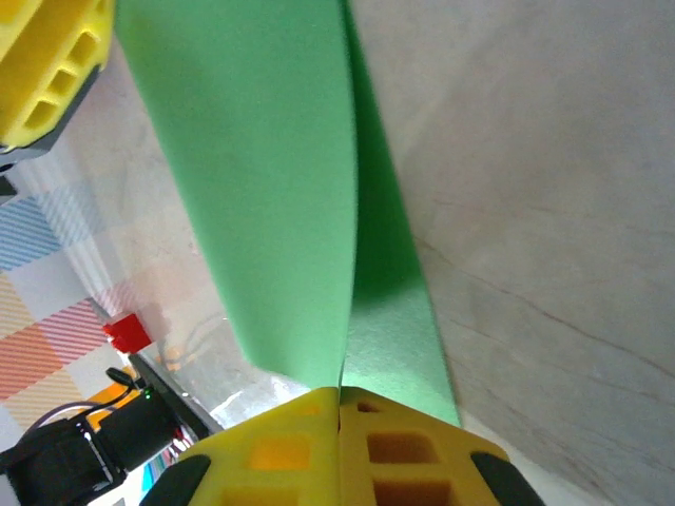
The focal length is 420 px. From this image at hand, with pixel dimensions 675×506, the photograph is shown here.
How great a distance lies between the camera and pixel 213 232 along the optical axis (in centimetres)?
14.4

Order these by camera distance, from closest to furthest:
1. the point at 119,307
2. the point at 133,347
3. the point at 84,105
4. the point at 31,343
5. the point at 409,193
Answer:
the point at 409,193, the point at 84,105, the point at 133,347, the point at 119,307, the point at 31,343

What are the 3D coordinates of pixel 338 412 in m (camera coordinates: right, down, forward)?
(0.001, 0.029, 0.077)

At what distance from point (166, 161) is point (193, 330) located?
0.114 m

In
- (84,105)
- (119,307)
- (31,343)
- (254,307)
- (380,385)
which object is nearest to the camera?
(380,385)

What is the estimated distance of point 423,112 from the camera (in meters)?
0.063

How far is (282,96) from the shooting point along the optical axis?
0.281 feet

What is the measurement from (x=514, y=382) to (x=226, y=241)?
98 mm

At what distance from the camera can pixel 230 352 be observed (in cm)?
19.8

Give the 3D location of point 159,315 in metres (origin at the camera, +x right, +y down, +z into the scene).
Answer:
(-0.117, 0.041, 0.280)

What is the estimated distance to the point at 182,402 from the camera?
393 mm

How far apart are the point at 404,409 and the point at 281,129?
0.207 feet

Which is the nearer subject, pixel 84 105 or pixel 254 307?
pixel 254 307

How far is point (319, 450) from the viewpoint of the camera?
0.065 meters

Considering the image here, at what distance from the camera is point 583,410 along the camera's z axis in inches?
2.61

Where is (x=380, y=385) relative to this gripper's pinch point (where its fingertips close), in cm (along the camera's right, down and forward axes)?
(1.1, 0.0, 1.7)

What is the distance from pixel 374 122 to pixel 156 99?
90 millimetres

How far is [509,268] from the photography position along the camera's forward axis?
0.212ft

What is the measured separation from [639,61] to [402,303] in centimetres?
5.7

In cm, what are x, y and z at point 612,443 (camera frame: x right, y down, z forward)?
(4.4, 3.0, 6.5)

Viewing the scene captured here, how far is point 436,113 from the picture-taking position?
2.43 inches

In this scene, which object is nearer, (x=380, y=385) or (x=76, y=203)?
(x=380, y=385)

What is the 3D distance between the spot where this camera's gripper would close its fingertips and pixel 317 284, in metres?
0.032

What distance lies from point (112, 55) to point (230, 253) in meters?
0.079

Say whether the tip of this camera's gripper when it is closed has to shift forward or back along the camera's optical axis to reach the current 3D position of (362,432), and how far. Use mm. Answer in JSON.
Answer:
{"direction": "back", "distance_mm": 23}

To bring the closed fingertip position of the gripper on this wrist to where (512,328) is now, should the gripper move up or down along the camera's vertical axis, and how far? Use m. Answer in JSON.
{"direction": "up", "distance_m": 0.023}

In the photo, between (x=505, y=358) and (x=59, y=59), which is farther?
(x=59, y=59)
